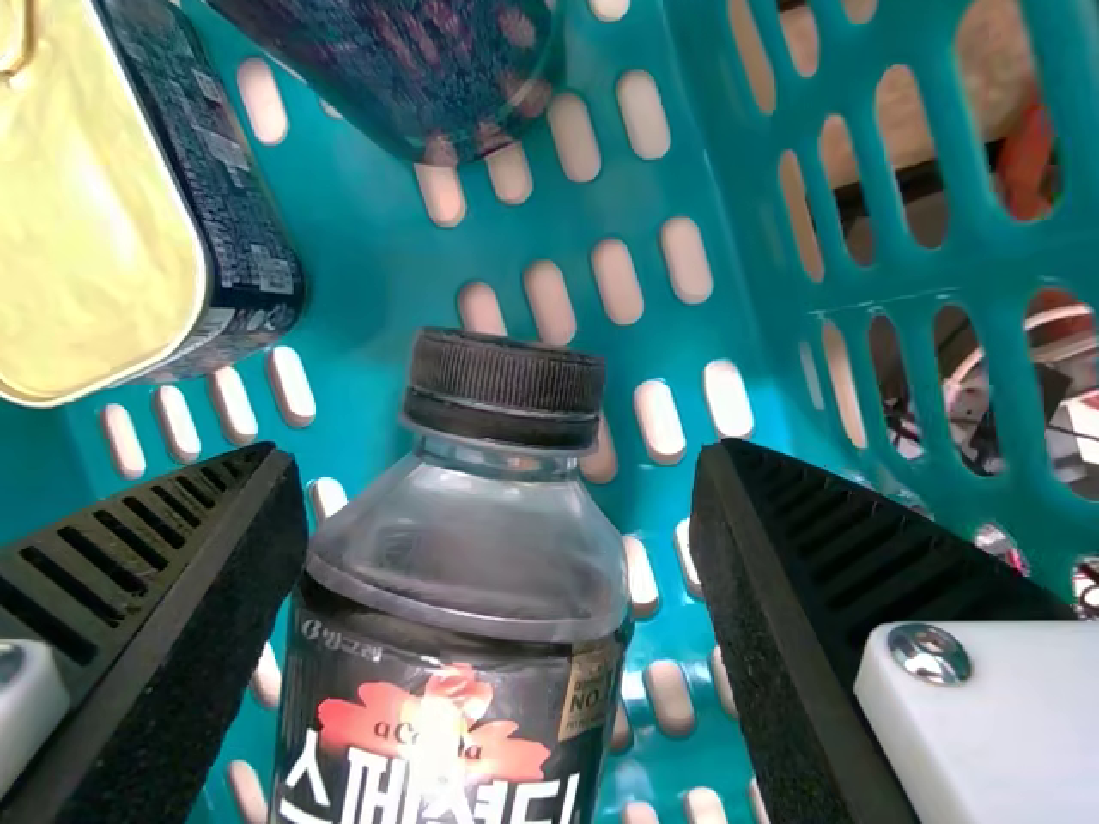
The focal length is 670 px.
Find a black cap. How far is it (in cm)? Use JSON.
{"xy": [486, 387], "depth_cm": 12.3}
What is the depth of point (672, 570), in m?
0.177
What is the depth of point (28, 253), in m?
0.130
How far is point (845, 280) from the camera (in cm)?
12.1
